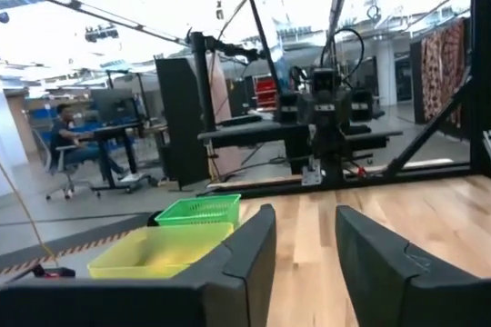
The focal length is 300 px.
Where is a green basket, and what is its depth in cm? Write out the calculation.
Pixel: (211, 205)
Opposite edges: (167, 209), (239, 211)
Size in the image = √((239 - 167)² + (211 - 209)²) = 72 px
Real size ≈ 16.0 cm
Distance = focal length × real size / size in the image = 300 × 16.0 / 72 = 66.7 cm
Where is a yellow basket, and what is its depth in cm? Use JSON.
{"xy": [156, 251], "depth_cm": 51.5}
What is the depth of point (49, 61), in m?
4.863
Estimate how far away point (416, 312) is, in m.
0.055
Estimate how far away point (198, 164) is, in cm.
390.4
